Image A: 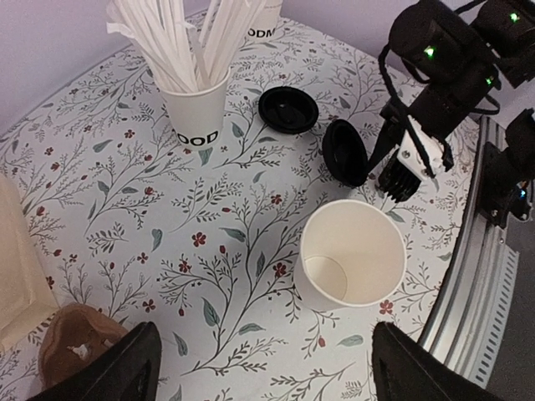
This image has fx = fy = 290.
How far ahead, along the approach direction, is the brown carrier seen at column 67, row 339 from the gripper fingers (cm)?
6.6 centimeters
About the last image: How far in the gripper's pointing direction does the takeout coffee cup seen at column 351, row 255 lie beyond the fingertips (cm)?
16.5 centimeters
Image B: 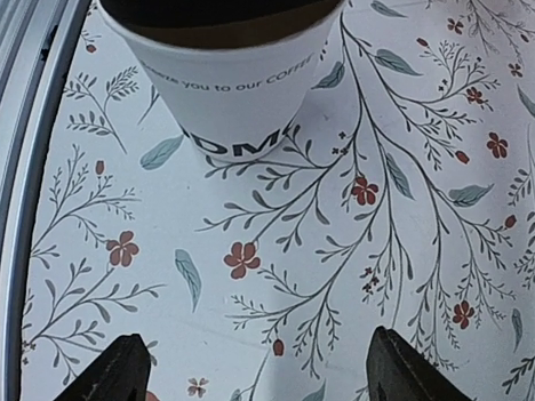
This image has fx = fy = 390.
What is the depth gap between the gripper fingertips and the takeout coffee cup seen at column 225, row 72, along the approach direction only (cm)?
5.2 centimeters
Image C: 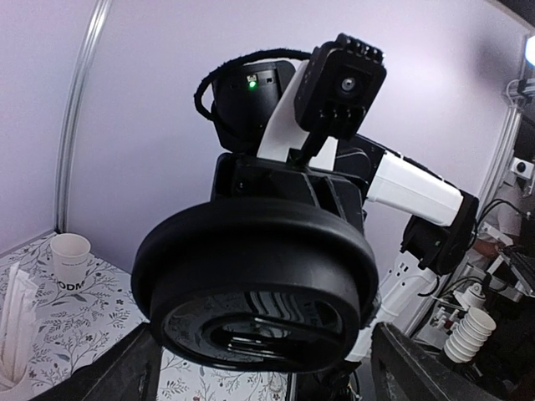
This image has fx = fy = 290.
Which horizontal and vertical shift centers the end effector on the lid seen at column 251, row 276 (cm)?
Left 0.4 centimeters, then up 4.1 centimeters
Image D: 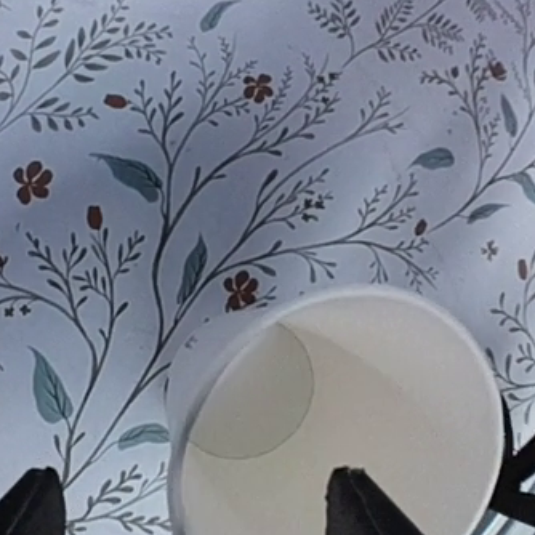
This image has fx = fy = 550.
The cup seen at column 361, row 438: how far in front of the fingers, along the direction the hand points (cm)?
6.3 centimeters
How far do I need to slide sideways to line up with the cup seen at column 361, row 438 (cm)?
Right 5.8 centimeters
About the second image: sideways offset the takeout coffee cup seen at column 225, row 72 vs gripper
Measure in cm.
Left 0.8 centimeters
